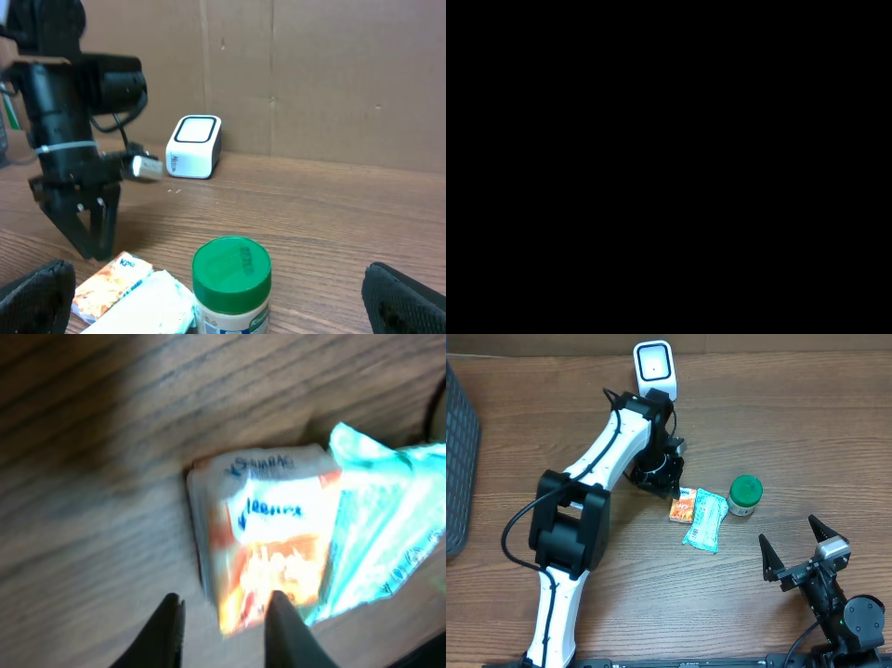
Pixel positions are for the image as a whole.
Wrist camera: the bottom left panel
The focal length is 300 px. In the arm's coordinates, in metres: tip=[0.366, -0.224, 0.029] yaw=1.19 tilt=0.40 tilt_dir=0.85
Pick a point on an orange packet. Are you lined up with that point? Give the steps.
Orange packet: at (265, 543)
Spot straight below the gripper: (183, 534)
Gap right in the image ~ 0.023 m
Gap up in the image ~ 0.009 m, ignoring height (the point only appears below the landing spot because of the viewpoint)
Image right, in the arm's axes = (cos(yaw), sin(yaw)) = (cos(1.19), sin(1.19)) = (0.372, 0.928)
Image up, in the arm's axes = (-sin(yaw), cos(yaw)) = (-0.928, 0.372)
Move = gap right * image right + gap up * image up = 0.023 * (0.372, 0.928) + 0.009 * (-0.928, 0.372) = (0.000, 0.025) m
New position = tip + move = (0.366, -0.224) + (0.000, 0.025) = (0.366, -0.199) m
Length of the move = sqrt(0.000**2 + 0.025**2) = 0.025 m
Lined up (within 0.02 m)? 0.025 >= 0.02, so no
